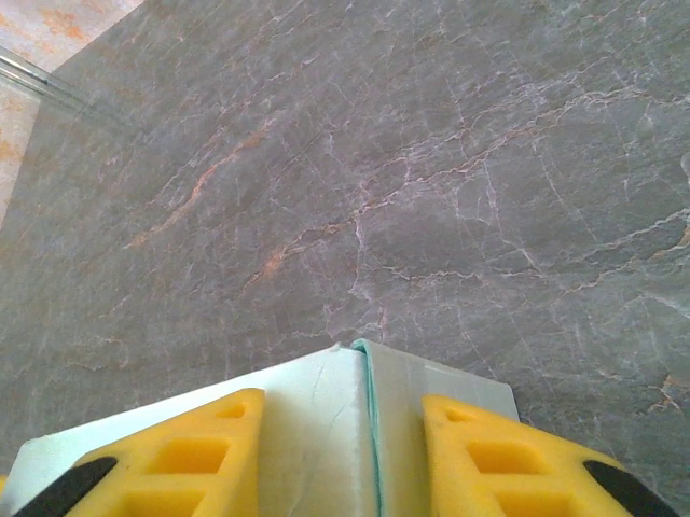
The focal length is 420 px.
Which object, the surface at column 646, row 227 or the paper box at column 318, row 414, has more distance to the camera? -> The surface at column 646, row 227 is deeper.
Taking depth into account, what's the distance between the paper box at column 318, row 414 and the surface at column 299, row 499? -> 1.5 cm or so.
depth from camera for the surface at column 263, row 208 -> 27.1 cm.
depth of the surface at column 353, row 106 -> 24.9 cm from the camera.
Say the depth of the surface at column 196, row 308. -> It's roughly 28.3 cm from the lens.
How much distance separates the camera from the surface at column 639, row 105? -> Maybe 16.0 cm.
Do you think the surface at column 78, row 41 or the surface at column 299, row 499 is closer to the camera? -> The surface at column 299, row 499, it seems.
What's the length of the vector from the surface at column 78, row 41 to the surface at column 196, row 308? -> That's roughly 51.7 cm.
